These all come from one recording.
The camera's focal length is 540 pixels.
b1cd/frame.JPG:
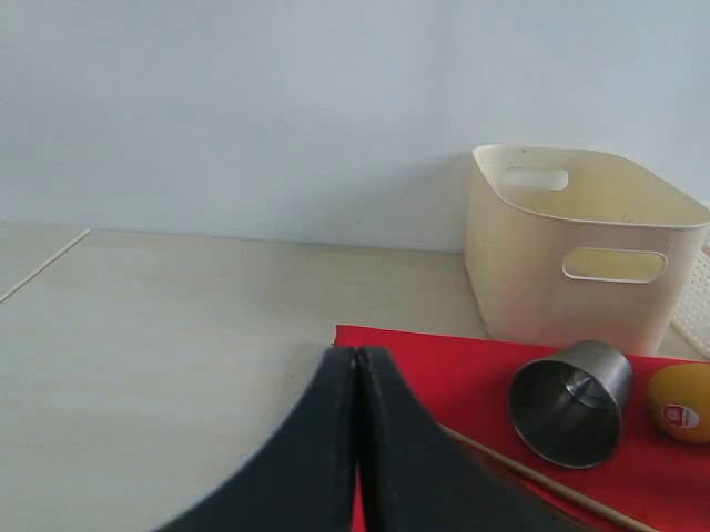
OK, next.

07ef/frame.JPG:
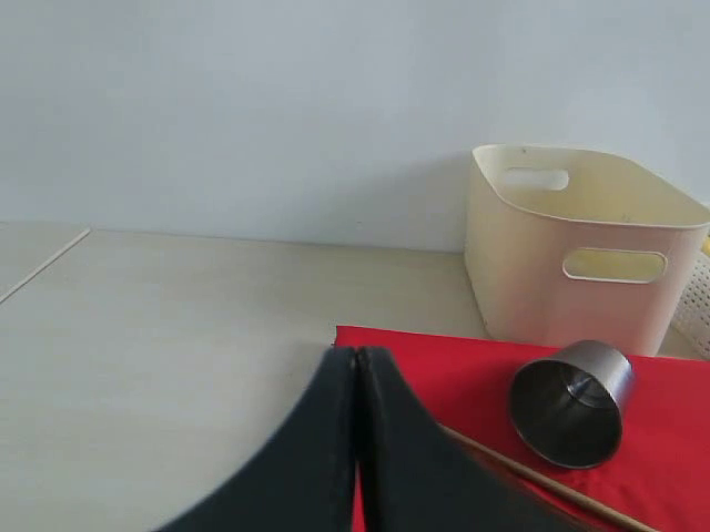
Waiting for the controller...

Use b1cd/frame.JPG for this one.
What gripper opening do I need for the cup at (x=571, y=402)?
About 76 mm.
